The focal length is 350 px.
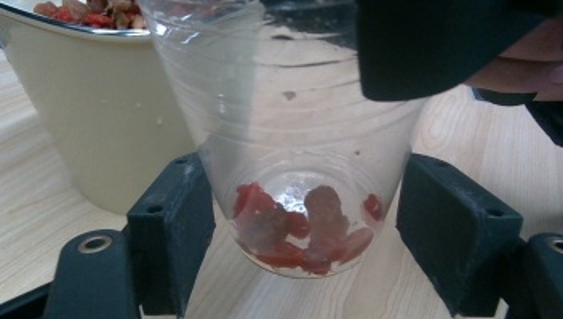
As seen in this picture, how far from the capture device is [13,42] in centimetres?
16.7

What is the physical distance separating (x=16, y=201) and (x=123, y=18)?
0.152 meters

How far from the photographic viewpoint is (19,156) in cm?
26.7

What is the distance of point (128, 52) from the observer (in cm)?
15.1

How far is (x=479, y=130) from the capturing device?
34.9cm

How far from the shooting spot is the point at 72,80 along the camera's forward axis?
6.51 inches

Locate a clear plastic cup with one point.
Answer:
[296,119]

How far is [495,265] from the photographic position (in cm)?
7.4

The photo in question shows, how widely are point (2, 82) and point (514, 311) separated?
1.461 ft

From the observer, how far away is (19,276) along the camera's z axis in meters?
0.193

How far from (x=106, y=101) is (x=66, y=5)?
73 mm

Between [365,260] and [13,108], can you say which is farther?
[13,108]

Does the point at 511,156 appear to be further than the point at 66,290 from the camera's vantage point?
Yes

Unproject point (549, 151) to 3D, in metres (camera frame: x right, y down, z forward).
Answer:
(0.253, -0.007, 0.330)

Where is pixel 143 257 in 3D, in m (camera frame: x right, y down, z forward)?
(-0.029, 0.020, 0.072)

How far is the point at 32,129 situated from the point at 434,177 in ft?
1.076

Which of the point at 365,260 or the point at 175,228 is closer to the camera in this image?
the point at 175,228

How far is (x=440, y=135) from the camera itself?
33.7 cm
